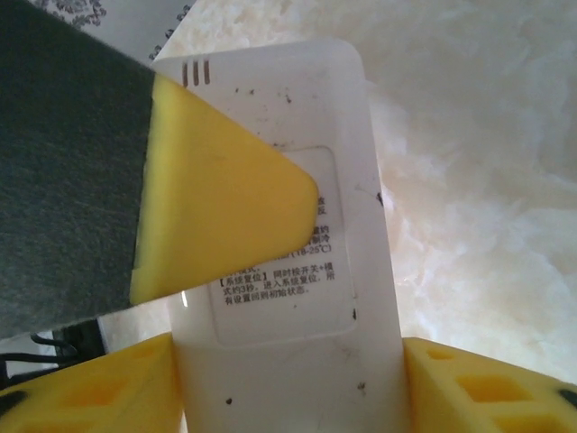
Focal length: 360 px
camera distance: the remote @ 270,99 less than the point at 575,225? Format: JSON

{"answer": true}

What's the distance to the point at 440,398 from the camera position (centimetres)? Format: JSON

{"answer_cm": 6.7}

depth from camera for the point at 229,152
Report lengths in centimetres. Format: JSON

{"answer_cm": 6.1}

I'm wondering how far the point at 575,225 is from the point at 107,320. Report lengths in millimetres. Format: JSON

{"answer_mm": 385}

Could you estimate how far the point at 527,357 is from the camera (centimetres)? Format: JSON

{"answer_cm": 16.5}

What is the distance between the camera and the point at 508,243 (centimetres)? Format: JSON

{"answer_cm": 17.6}

